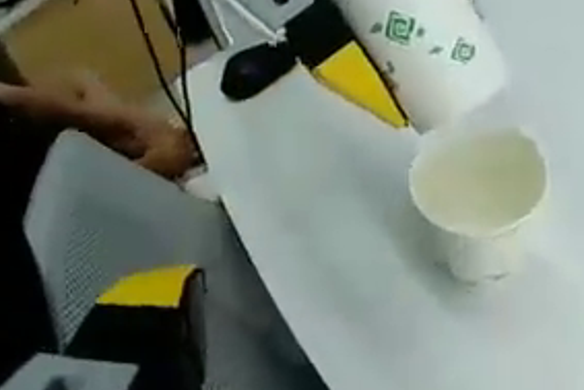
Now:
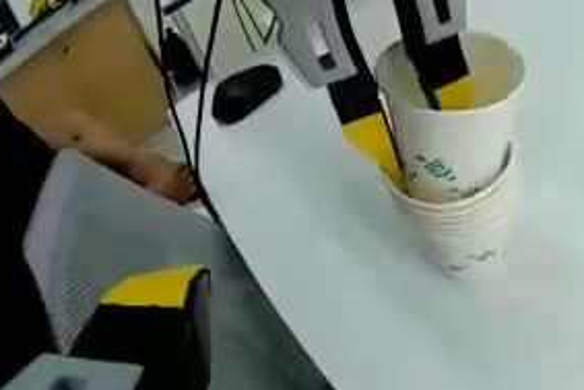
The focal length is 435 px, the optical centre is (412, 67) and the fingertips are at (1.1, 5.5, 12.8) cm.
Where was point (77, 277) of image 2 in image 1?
[76, 258]
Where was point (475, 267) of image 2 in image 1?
[485, 282]
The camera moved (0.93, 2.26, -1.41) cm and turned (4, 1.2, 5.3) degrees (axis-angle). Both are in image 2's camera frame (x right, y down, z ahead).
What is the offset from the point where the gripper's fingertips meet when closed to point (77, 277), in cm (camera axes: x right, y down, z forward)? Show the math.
Match in image 1: (76, 258)
Lens distortion: too large to triangulate
Depth ≈ 19.2 cm
Right of the camera ≈ -21.5 cm
Down from the camera ≈ 13.5 cm
Offset = (right, down, depth) − fingertips = (-21.5, 13.5, 19.2) − (1.1, 5.5, 12.8) = (-22.6, 8.0, 6.4) cm
Would closing now pinch that exact spot? no
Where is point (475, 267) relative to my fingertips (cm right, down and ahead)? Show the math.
Match in image 1: (485, 282)
Lens distortion: too large to triangulate
Depth ≈ 27.0 cm
Right of the camera ≈ 4.3 cm
Down from the camera ≈ 13.5 cm
Offset = (right, down, depth) − fingertips = (4.3, 13.5, 27.0) − (1.1, 5.5, 12.8) = (3.2, 8.0, 14.2) cm
Would closing now pinch that exact spot? no
